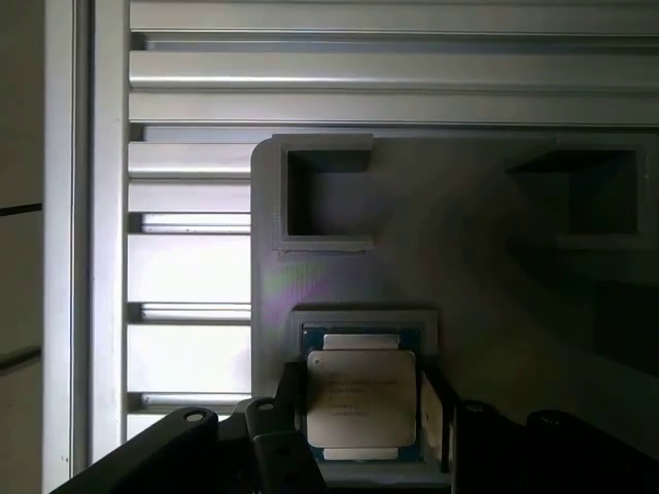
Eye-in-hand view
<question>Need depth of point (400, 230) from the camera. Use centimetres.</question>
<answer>17.0 centimetres</answer>
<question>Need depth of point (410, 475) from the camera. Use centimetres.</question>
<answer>15.8 centimetres</answer>
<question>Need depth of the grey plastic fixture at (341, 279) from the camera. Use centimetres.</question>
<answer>17.0 centimetres</answer>
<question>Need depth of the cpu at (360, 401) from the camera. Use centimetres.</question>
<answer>15.4 centimetres</answer>
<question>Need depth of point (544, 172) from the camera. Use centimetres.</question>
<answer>16.9 centimetres</answer>
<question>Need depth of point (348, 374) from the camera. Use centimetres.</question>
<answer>15.5 centimetres</answer>
